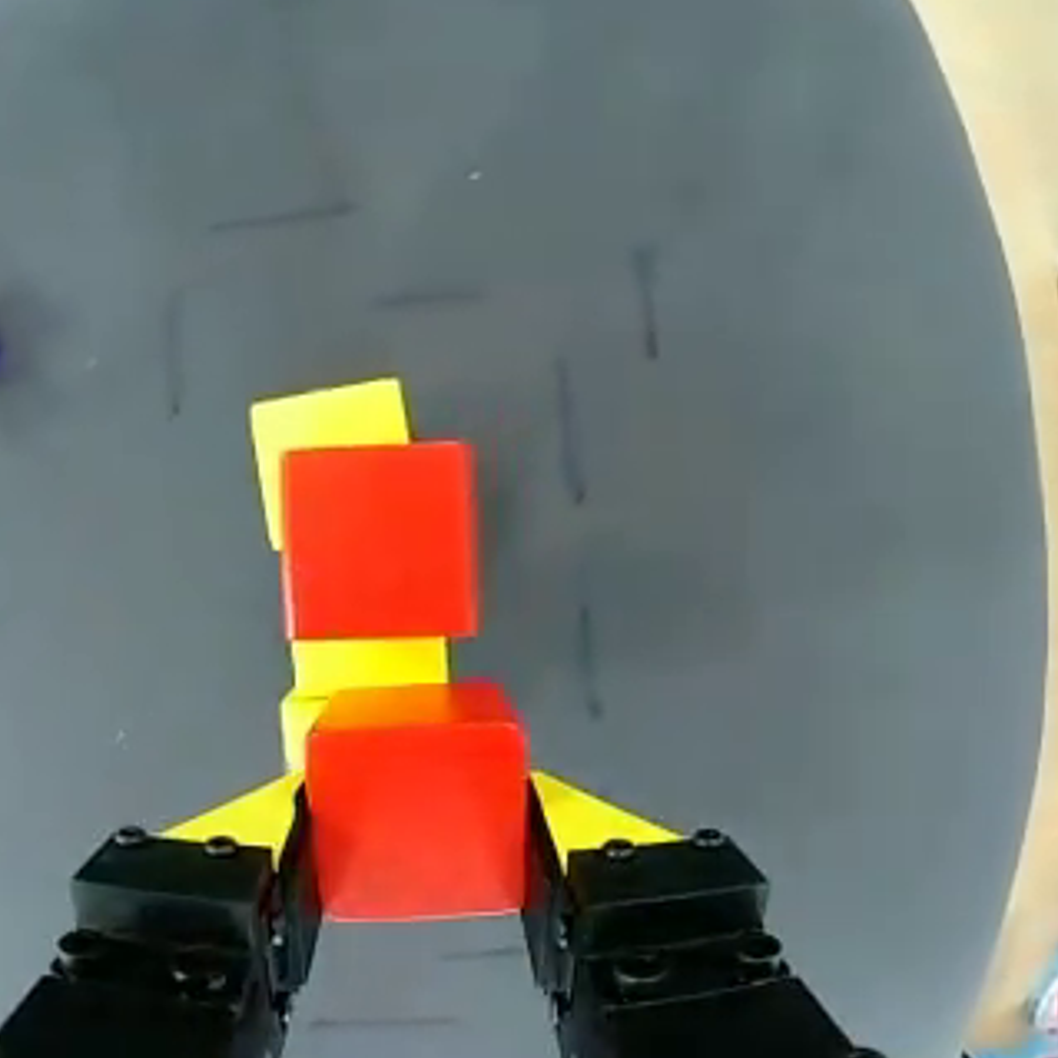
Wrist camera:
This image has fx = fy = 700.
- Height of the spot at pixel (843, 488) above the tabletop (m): 0.00
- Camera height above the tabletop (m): 0.22
